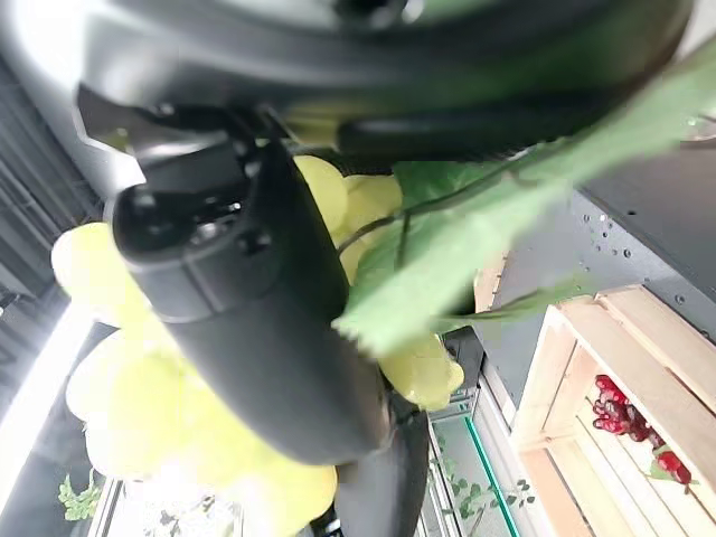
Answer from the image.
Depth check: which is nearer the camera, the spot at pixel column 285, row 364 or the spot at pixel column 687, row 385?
The spot at pixel column 285, row 364 is the nearer one.
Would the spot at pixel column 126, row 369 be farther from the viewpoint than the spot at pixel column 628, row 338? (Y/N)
N.
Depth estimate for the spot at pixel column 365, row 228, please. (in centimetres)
8.7 cm from the camera.
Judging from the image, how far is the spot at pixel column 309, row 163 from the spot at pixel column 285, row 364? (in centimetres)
About 4.8 cm.
